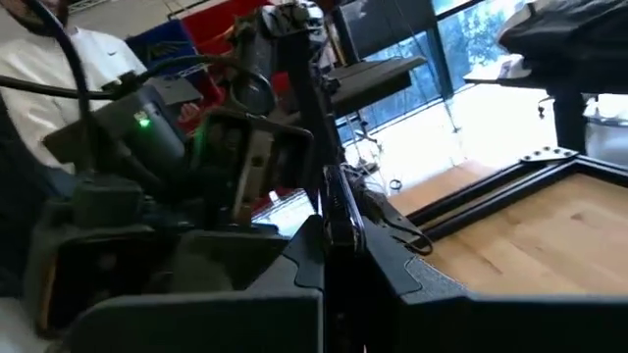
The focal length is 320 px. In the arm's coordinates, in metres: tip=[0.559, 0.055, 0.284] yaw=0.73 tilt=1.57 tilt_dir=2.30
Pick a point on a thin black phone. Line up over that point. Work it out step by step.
Thin black phone: at (338, 196)
Where the gripper would land: (346, 231)
Offset right in the picture: about 0.004 m
Offset up in the picture: about -0.015 m (measured parallel to the ground, though from here the point appears above the landing spot)
Picture right, in the arm's axes = (cos(yaw), sin(yaw)) = (cos(0.73), sin(0.73)) = (0.745, 0.667)
Picture up, in the arm's axes = (-sin(yaw), cos(yaw)) = (-0.667, 0.745)
Move = offset right * picture right + offset up * picture up = 0.004 * (0.745, 0.667) + (-0.015) * (-0.667, 0.745) = (0.013, -0.009) m
Goal = tip + move = (0.559, 0.055) + (0.013, -0.009) = (0.572, 0.046) m
Length of the move = sqrt(0.013^2 + (-0.009)^2) = 0.016 m
Lined up before the move (within 0.02 m)? 0.016 < 0.02, so yes
